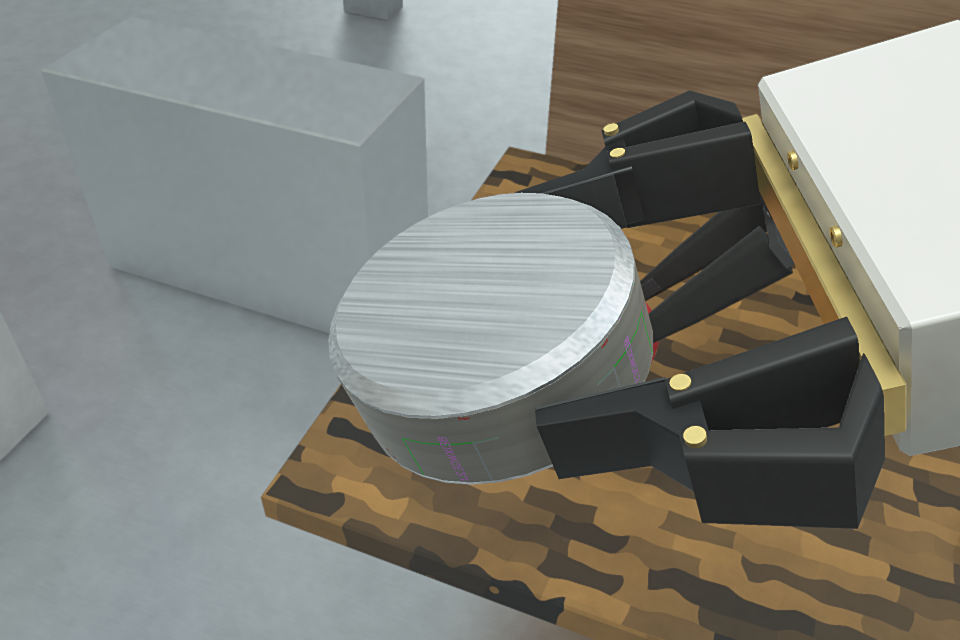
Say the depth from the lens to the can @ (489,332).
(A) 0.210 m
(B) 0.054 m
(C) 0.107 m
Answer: (A)
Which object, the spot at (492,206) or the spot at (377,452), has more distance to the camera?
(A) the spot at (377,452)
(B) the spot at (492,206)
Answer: (A)
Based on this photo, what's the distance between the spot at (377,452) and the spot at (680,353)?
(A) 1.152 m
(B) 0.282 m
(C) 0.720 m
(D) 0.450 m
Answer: (B)
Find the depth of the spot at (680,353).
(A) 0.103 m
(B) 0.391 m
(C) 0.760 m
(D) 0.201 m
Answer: (C)
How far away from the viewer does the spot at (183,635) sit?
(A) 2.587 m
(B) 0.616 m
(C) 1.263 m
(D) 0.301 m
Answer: (C)
